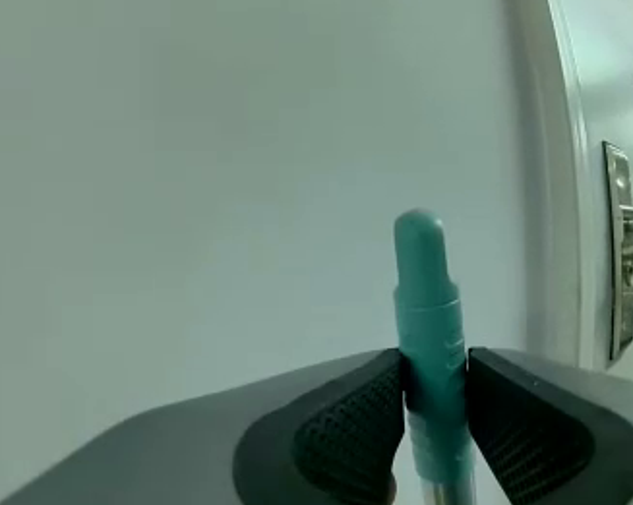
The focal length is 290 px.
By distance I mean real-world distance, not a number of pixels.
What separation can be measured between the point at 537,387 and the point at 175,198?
181 millimetres

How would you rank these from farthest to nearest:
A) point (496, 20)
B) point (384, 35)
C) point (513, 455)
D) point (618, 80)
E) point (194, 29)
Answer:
1. point (618, 80)
2. point (496, 20)
3. point (384, 35)
4. point (194, 29)
5. point (513, 455)

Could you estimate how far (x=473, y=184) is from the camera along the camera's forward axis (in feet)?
0.67

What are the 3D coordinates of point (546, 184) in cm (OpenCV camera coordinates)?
(22.7, -6.6, 22.6)

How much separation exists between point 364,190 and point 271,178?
0.06 meters

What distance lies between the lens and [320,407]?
7.6 centimetres

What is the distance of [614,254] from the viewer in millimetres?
267

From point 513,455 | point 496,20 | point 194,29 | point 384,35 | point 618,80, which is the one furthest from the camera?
point 618,80

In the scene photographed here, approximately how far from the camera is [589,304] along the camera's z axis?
213 millimetres

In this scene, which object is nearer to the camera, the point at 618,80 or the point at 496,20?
the point at 496,20

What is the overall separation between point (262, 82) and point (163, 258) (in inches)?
4.48

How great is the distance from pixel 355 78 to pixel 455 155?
0.320ft

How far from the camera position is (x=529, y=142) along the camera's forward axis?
0.22 m

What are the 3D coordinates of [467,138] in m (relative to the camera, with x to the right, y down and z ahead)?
(0.118, -0.094, 0.203)

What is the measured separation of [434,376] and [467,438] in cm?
3.3

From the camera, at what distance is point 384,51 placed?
0.605 ft

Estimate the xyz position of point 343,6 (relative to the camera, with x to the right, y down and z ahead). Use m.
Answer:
(0.006, -0.178, 0.176)

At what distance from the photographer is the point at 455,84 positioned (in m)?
0.20

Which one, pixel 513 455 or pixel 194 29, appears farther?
pixel 194 29

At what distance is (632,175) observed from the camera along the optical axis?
0.965 feet

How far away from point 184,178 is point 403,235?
0.418ft

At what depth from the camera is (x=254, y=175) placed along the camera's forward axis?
171mm

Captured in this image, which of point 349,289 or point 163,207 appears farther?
point 349,289
